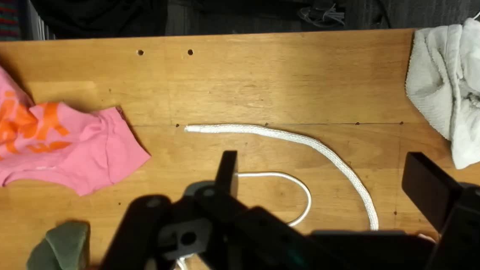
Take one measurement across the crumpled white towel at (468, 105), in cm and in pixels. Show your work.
True span ≈ 21.1 cm
Endpoints: (468, 18), (468, 165)
Span in pixels = 165 - 18 = 147 px
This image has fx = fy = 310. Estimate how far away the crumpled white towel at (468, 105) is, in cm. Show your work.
Distance = focal length × true span / span in pixels = 310 × 21.1 / 147 = 44.5 cm
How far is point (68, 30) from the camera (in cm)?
140.6
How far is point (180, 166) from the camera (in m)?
0.528
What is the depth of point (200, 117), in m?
0.509
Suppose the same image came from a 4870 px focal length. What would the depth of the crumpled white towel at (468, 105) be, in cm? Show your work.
Distance = focal length × true span / span in pixels = 4870 × 21.1 / 147 = 699.0 cm
